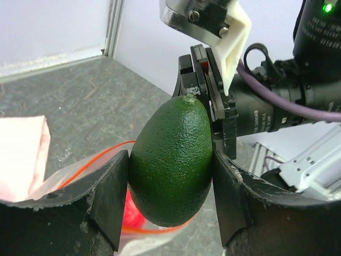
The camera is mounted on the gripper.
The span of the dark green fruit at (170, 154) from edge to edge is 52 millimeters.
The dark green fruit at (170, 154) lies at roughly 120 millimeters from the camera.
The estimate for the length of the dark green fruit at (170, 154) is 81 millimeters.
